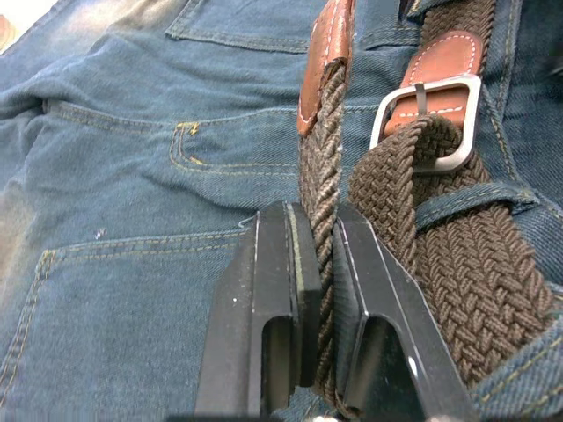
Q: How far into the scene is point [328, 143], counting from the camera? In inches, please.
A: Point [328, 143] sits about 2.9 inches away.
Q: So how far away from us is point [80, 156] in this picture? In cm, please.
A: Depth: 25.0 centimeters.
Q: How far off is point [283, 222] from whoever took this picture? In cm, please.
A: Maybe 7.4 centimeters.
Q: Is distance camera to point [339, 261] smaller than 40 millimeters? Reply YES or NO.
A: NO
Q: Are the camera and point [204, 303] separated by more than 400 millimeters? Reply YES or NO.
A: NO
